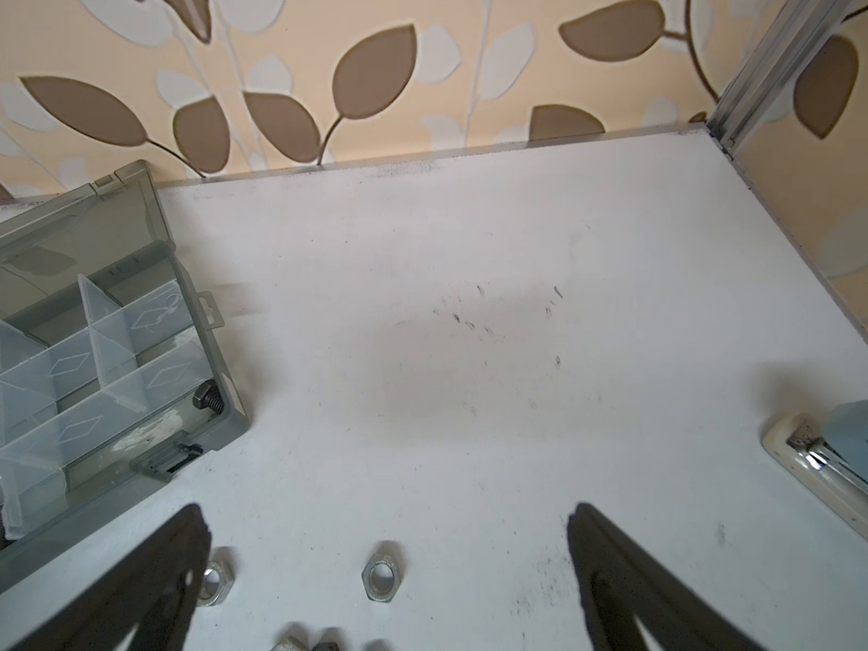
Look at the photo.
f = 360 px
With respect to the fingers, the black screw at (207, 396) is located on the left.
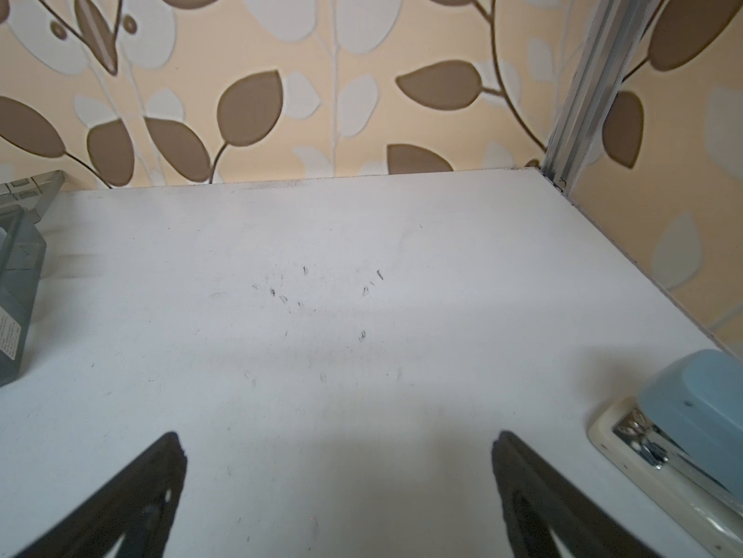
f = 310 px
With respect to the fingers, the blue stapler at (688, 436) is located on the right.
